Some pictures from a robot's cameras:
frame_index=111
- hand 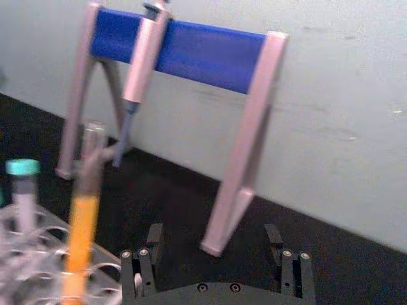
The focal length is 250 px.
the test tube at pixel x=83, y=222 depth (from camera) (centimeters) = 21.0
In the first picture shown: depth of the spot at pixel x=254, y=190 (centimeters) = 46.8
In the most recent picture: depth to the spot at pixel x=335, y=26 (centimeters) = 33.3
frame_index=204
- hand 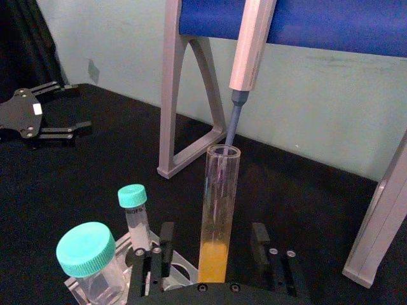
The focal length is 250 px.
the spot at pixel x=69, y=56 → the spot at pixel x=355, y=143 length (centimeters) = 83.4
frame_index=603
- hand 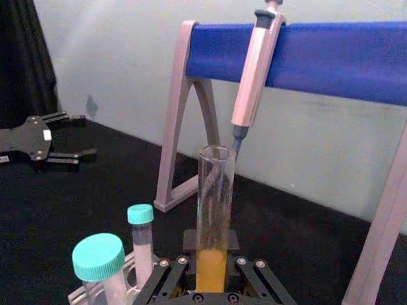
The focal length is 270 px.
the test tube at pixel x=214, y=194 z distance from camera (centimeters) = 12.1
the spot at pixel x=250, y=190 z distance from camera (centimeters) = 47.8
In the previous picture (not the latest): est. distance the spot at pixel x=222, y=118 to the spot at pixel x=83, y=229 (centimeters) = 33.3
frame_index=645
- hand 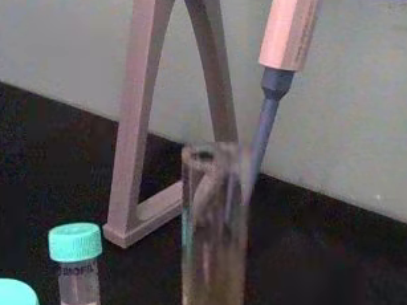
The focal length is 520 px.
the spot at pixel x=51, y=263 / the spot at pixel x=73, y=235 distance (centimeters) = 19.8
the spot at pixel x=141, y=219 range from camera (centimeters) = 42.3
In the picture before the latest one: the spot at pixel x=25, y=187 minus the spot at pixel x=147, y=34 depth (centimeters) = -8.9
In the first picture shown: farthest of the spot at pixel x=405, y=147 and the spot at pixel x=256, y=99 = spot at pixel x=405, y=147
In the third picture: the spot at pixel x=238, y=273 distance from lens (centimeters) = 13.3
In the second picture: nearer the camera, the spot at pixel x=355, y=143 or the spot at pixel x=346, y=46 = spot at pixel x=346, y=46
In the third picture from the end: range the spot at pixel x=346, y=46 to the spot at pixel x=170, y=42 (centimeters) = 20.1
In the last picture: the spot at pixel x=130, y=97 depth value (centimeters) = 38.2
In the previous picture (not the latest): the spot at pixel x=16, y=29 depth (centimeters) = 79.1
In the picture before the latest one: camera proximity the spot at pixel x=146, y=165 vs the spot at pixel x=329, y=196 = spot at pixel x=329, y=196
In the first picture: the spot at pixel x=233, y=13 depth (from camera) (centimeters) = 38.6
